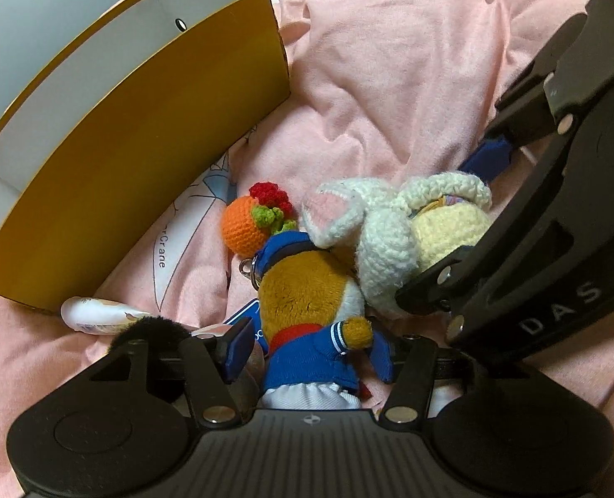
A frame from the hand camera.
Point to the sailor-suited plush, then give the depth in inches.
column 310, row 305, 5.4 inches
At what distance from the camera does the crocheted orange charm appear? (Unit: inches) Use a full sentence.
The distance between the camera and the crocheted orange charm comes out to 7.9 inches.
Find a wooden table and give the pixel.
The camera can't see the wooden table from here.
